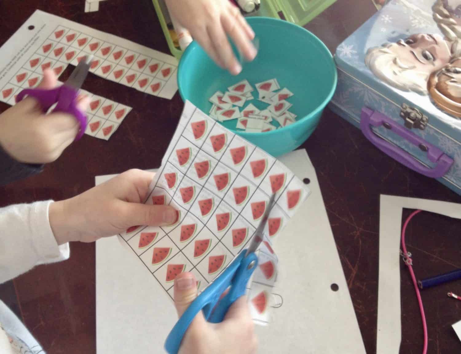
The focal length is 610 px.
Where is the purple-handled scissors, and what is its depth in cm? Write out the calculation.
Position in the image: (64, 95)
Edge pixels: (43, 109), (92, 59)
Size in the image = √((92 - 43)² + (109 - 59)²) = 70 px
Real size ≈ 8.0 cm
Distance = focal length × real size / size in the image = 610 × 8.0 / 70 = 69.7 cm
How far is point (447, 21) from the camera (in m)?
0.880
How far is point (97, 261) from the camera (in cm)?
86.2
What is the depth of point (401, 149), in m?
0.899
